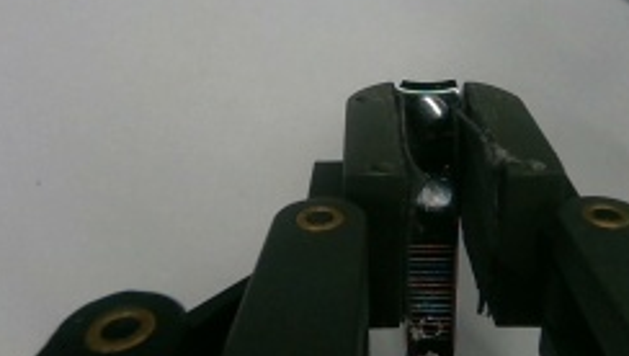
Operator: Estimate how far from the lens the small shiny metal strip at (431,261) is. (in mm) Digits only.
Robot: 96
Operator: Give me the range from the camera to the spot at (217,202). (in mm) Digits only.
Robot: 139
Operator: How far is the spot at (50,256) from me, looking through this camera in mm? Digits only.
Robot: 146
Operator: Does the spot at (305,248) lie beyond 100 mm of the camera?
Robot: No.
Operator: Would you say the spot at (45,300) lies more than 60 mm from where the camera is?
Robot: Yes.
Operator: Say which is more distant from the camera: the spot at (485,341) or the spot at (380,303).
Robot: spot at (485,341)
